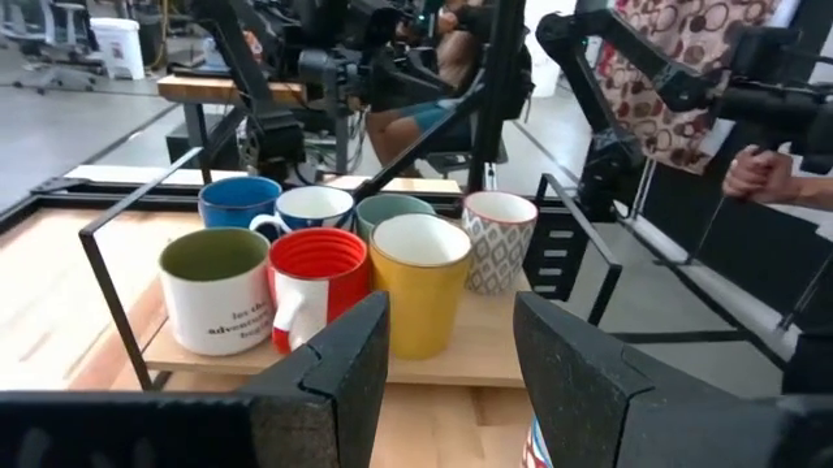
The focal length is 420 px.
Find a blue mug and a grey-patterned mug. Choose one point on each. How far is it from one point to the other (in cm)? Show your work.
Blue mug: at (310, 207), depth: about 44.3 cm
Grey-patterned mug: at (499, 213), depth: about 48.4 cm
Difference in the image plane: about 20.6 cm
Depth difference = 48.4 - 44.3 = 4.1 cm
Distance = sqrt(difference in the image plane^2 + depth difference^2) = sqrt(20.6^2 + 4.1^2) = 21.0 cm
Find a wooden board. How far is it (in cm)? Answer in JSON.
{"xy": [478, 359], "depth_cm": 42.1}
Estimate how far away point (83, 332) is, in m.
0.462
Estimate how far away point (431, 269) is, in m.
0.348
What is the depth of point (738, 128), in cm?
215.0
